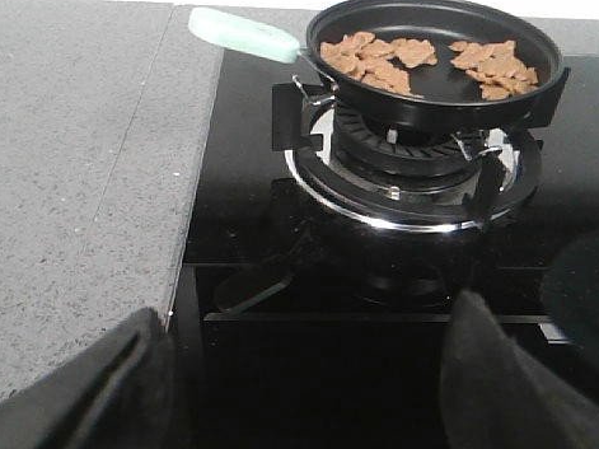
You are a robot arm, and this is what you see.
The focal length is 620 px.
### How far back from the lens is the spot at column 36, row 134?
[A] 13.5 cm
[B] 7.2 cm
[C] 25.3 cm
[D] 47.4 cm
D

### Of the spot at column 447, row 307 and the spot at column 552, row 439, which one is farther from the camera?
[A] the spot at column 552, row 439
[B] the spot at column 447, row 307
B

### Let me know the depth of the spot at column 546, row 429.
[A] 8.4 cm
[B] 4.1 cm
A

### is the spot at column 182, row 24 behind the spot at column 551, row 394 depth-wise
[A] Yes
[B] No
A

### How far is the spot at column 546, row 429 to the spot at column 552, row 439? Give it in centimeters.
0.2 cm

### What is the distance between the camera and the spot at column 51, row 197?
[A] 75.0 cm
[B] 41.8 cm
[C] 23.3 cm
B

